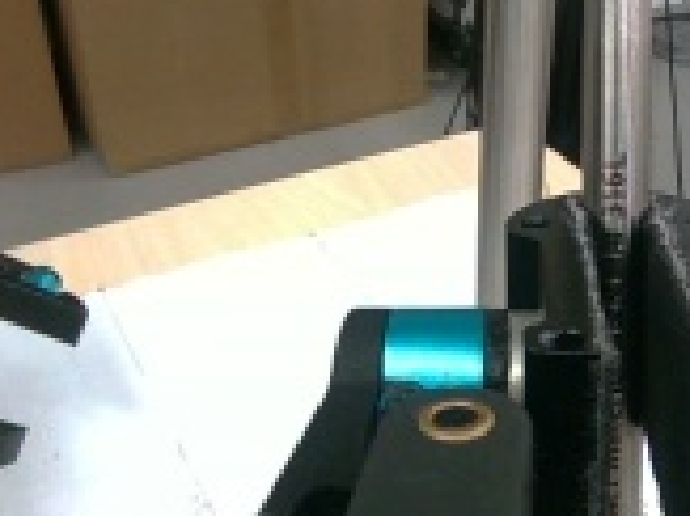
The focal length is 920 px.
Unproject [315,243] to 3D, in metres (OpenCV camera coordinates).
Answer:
(-0.016, -0.009, 0.591)

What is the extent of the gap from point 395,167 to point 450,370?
610mm

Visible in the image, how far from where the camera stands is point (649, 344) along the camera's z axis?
93mm

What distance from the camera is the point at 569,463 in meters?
0.080

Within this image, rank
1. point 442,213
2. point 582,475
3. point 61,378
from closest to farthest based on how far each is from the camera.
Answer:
point 582,475 < point 61,378 < point 442,213

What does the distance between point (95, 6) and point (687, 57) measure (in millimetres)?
1612

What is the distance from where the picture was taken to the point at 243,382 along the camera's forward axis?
49.0cm

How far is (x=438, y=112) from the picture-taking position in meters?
2.248

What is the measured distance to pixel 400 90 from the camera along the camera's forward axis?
221.5cm

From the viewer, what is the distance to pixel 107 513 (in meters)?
0.426

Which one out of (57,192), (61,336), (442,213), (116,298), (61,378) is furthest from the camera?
(57,192)

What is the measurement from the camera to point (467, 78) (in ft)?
7.817

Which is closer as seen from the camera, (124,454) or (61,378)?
(124,454)

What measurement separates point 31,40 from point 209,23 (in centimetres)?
32.7

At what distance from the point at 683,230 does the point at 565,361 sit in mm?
24

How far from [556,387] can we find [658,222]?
0.027 m

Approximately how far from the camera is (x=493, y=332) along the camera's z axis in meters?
0.089

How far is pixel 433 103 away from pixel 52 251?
5.762ft

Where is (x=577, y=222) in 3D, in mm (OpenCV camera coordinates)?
(26, -4, 100)

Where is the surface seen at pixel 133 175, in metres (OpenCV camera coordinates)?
(-0.423, -0.172, 2.009)

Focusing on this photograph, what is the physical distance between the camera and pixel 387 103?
2.217 m

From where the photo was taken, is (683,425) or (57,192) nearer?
(683,425)

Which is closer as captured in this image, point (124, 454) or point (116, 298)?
point (124, 454)
